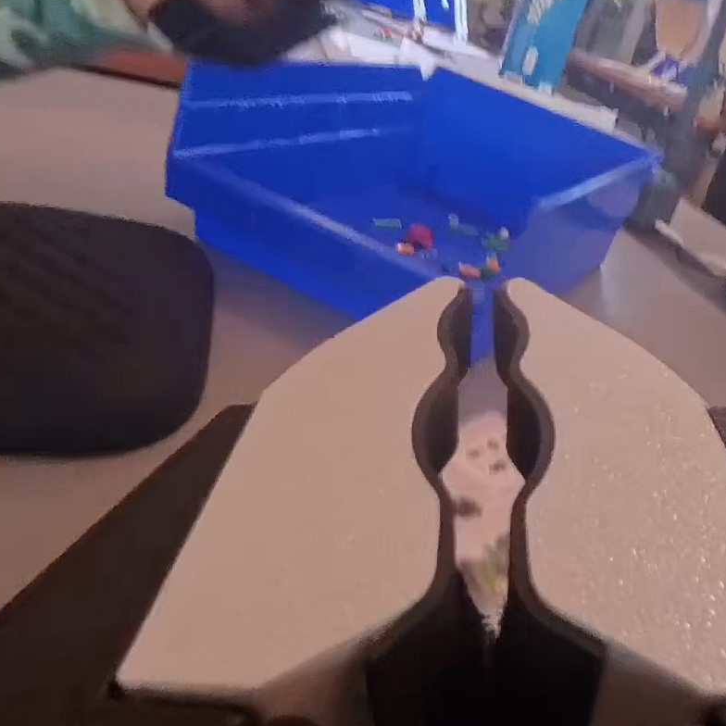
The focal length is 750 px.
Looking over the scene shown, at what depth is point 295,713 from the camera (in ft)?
0.22

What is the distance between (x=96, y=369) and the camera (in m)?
0.31

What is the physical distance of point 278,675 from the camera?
6.8 centimetres

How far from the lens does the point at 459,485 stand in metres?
0.31

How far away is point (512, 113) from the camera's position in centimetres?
59.5

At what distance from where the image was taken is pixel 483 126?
0.61 metres

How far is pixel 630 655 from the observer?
0.210 ft

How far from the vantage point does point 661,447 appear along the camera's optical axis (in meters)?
0.09

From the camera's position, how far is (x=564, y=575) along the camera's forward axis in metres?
0.07

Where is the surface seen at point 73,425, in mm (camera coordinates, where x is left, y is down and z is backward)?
(96, 21, -286)
